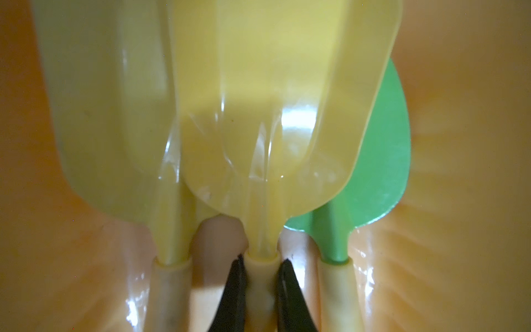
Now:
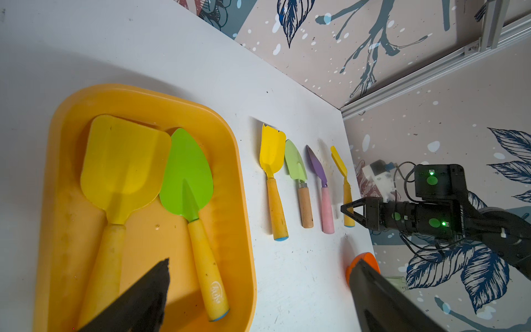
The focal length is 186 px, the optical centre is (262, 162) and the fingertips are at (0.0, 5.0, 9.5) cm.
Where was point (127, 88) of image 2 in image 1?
out of view
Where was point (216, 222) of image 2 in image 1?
[396, 264]
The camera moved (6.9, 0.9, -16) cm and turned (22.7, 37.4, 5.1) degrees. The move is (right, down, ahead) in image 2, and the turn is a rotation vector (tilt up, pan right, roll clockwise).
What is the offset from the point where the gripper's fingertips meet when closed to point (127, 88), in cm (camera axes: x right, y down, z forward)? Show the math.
Match in image 1: out of view, so can't triangulate
Depth ≈ 16.7 cm
Right of the camera ≈ -12.1 cm
Down from the camera ≈ -6.2 cm
Offset = (right, down, depth) - fingertips = (-12.1, -6.2, 16.7) - (0.0, 5.0, 9.5) = (-12.1, -11.2, 7.2) cm
Between the fingers? no
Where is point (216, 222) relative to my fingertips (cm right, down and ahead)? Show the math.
Match in image 1: (396, 264)
Lens distortion: small
Corrected for the turn = (396, 264) rotated by (-22.7, -37.4, -5.1) degrees = (283, 337)
Disparity in y = 337 - 222 = 115 px
Pixels from centre = 337 - 162 = 175 px
Depth = (focal length * move down - pixels from centre * move ahead) / disparity = (186 * 0.9 - 175 * (-16)) / 115 = (167.4 - (-2800)) / 115 = 2967.4 / 115 = 25.8 cm
Right of the camera ≈ -6.3 cm
Down from the camera ≈ 7.7 cm
Offset = (right, down, depth) - fingertips = (-6.3, 7.7, 25.8) - (0.0, 5.0, 9.5) = (-6.3, 2.7, 16.3) cm
Between the fingers? no
